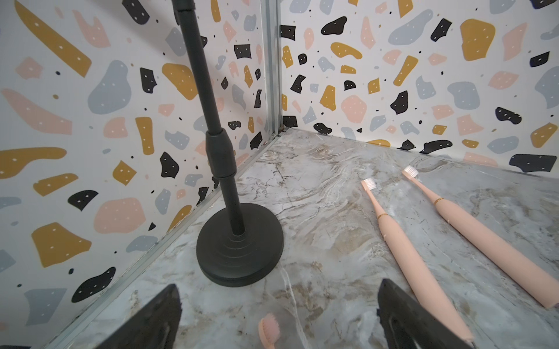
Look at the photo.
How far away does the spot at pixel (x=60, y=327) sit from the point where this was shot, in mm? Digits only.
236
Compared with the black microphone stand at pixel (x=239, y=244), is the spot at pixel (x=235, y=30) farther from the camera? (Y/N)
Y.
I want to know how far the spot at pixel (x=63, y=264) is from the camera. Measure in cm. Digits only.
23
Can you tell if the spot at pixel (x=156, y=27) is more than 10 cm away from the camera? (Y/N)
Y.
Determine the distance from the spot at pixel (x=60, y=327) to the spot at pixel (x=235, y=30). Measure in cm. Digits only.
49
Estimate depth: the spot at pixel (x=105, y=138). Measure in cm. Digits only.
24
